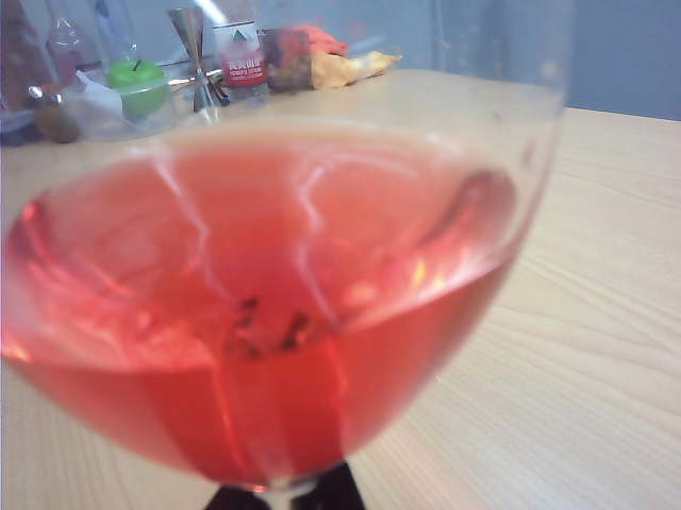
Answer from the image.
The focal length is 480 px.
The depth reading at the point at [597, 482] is 17.4 cm.
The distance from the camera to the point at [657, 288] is 26.6 cm.
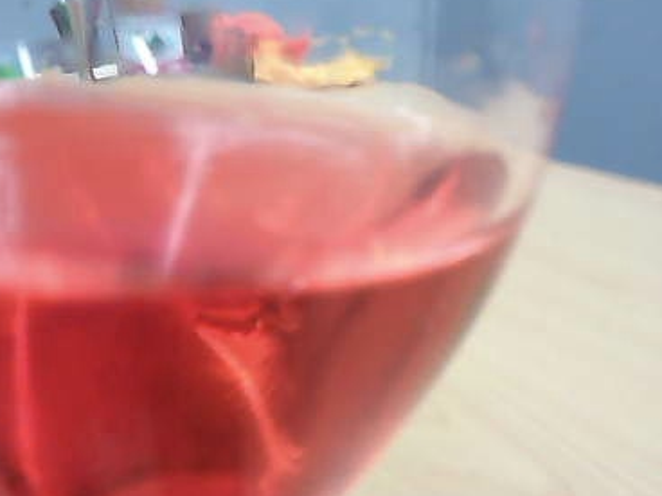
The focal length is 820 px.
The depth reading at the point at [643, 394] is 43.1 cm.
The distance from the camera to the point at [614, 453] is 38.7 cm.
